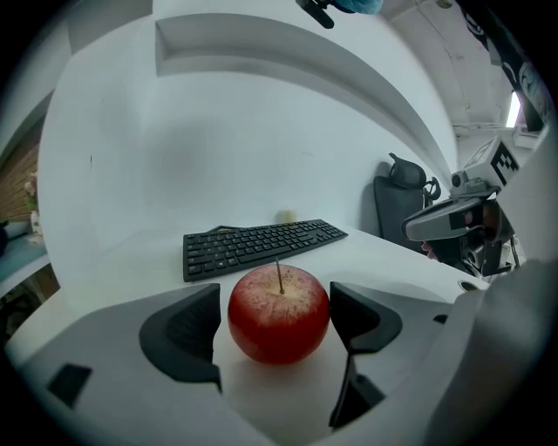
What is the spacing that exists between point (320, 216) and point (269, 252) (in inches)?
14.23

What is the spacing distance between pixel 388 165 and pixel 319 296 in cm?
93.1

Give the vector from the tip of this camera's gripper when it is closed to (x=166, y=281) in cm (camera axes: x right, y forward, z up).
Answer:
(-18.1, 4.7, -4.0)

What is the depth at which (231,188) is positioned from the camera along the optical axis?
1.343ft

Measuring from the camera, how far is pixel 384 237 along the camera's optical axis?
56.2 centimetres

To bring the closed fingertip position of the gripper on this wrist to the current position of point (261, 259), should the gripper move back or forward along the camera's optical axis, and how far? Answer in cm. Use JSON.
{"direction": "forward", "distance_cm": 12.1}

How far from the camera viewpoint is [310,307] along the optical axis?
3.14 inches

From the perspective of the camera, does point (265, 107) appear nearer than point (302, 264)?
No

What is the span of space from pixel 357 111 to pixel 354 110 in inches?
0.75

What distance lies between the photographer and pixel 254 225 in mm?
460

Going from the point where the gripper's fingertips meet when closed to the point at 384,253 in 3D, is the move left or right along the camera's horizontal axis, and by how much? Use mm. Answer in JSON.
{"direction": "right", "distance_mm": 280}

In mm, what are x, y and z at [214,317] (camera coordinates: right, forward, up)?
(-51, 85, -77)

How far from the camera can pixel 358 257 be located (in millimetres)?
279

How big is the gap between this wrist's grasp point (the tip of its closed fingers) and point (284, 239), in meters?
0.194

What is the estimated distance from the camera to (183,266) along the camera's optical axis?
0.171m

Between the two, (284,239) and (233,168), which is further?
(233,168)

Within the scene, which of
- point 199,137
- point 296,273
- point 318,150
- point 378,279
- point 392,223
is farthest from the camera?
point 392,223

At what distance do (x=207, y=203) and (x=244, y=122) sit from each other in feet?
0.973

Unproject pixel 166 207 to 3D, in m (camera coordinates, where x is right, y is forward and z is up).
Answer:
(-0.364, 0.352, 0.045)

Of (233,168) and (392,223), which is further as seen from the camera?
(392,223)

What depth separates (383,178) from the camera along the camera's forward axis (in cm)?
55.8

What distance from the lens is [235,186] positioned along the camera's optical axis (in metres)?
0.413

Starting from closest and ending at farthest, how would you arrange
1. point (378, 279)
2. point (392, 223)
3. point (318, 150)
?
point (378, 279)
point (318, 150)
point (392, 223)

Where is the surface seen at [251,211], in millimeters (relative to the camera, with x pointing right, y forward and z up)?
(-95, 448, 36)

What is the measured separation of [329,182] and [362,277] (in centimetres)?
41.8

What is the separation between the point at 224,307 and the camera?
143 mm

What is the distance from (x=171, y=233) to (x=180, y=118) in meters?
0.373
